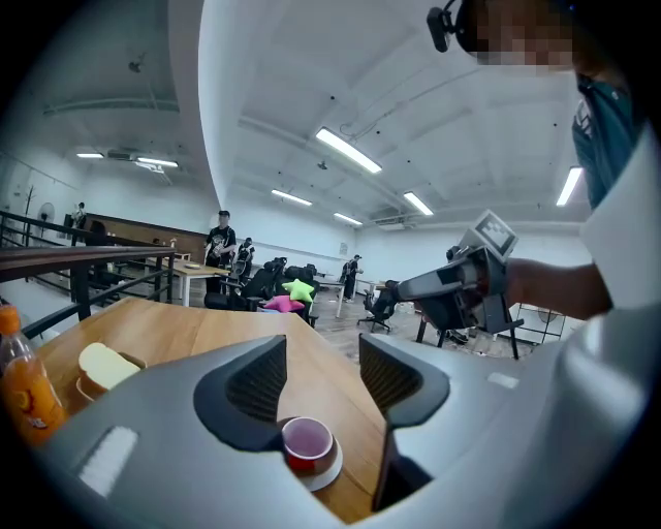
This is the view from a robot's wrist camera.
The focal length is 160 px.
Does the camera see the spot at (286, 167) from a shorter distance than the spot at (327, 118)? Answer yes or no. no
How much depth separates the spot at (354, 124) from the spot at (318, 151) in m? Just the number. 0.71
Looking at this photo, is the spot at (235, 164) farther from the camera than the spot at (305, 230)? Answer yes or no. no
Can you estimate how far the spot at (327, 118) is from the spot at (354, 124) in m? Just the number. 0.51
how far between the spot at (344, 125) and the spot at (286, 167)
Answer in m. Just the number. 2.10
